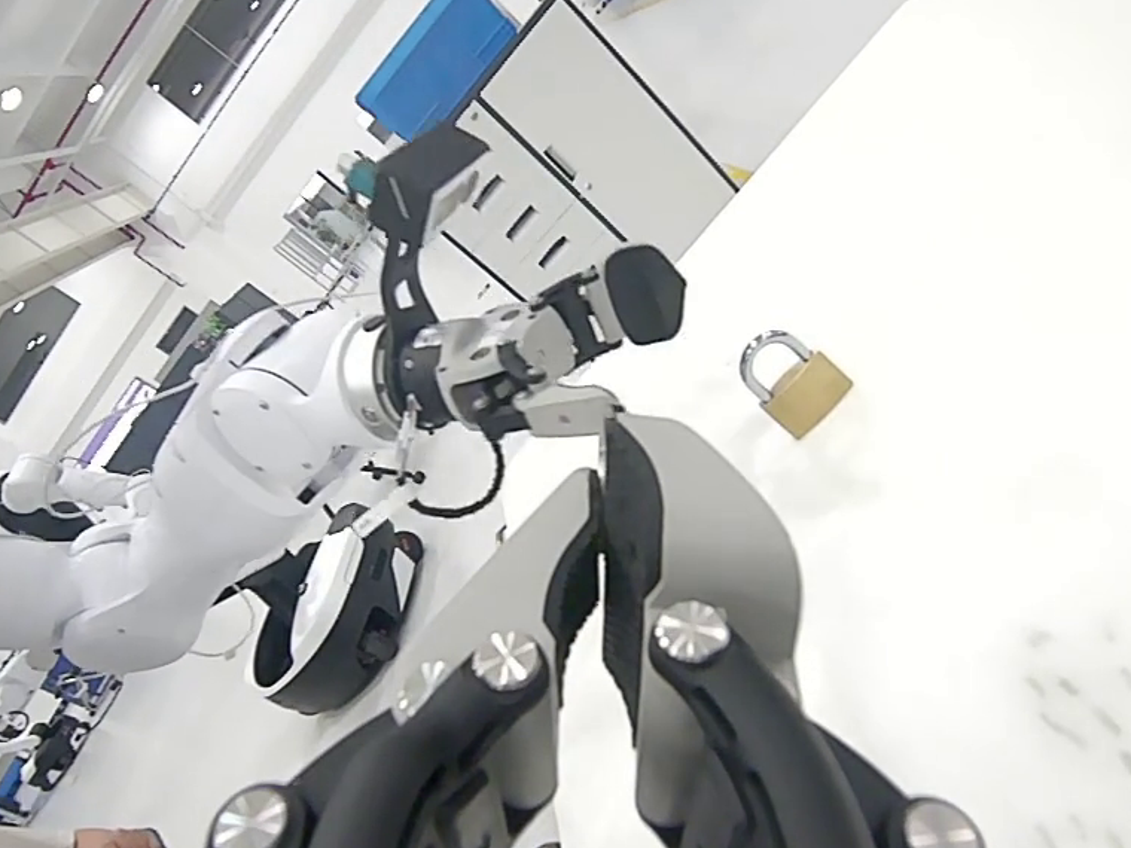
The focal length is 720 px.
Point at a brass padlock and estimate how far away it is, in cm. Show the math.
Pixel: (816, 383)
Edge pixels: (762, 404), (814, 352)
Apparent size = sqrt((814 - 762)^2 + (404 - 352)^2) = 74 px
Actual size: about 3.9 cm
Depth = focal length * actual size / apparent size = 720 * 3.9 / 74 = 37.9 cm
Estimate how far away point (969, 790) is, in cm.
23.6
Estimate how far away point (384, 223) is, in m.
0.332
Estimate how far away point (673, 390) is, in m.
0.548
